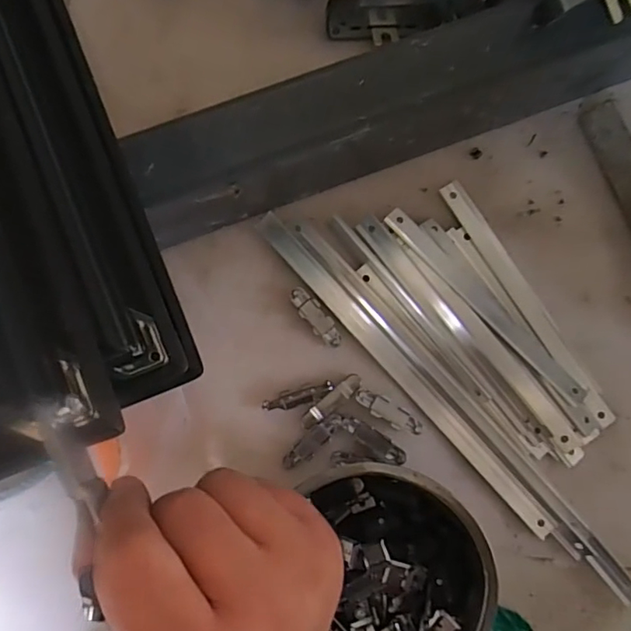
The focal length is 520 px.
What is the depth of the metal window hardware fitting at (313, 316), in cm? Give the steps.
Opposite edges: (293, 289), (339, 345)
Actual size: about 6.2 cm
Apparent size = sqrt((339 - 293)^2 + (345 - 289)^2) = 72 px
Distance = focal length * actual size / apparent size = 520 * 6.2 / 72 = 44.8 cm
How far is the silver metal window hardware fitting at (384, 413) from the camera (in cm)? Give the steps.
Opposite edges: (355, 392), (421, 432)
Actual size: about 6.3 cm
Apparent size = sqrt((421 - 355)^2 + (432 - 392)^2) = 77 px
Distance = focal length * actual size / apparent size = 520 * 6.3 / 77 = 42.5 cm
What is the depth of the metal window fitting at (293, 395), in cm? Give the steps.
Opposite edges: (261, 406), (333, 388)
Actual size: about 6.2 cm
Apparent size = sqrt((333 - 261)^2 + (406 - 388)^2) = 74 px
Distance = focal length * actual size / apparent size = 520 * 6.2 / 74 = 43.6 cm
